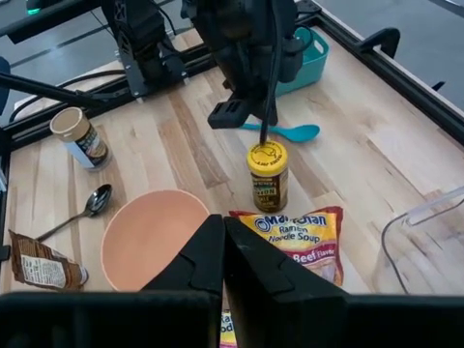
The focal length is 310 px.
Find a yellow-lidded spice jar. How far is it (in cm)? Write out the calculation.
Location: (268, 159)
Opposite edges: (251, 176), (287, 176)
Apparent size = 287 − 251 = 36 px
Real size ≈ 4.6 cm
Depth = focal length × real size ÷ apparent size = 310 × 4.6 ÷ 36 = 39.6 cm
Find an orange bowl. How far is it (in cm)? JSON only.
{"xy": [152, 227], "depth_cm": 45.5}
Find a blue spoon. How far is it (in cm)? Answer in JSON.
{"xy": [301, 134], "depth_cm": 51.7}
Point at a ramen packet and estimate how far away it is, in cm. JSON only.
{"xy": [304, 236], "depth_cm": 36.1}
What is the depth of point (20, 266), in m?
0.37
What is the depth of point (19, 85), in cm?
58.3
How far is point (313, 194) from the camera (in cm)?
45.5
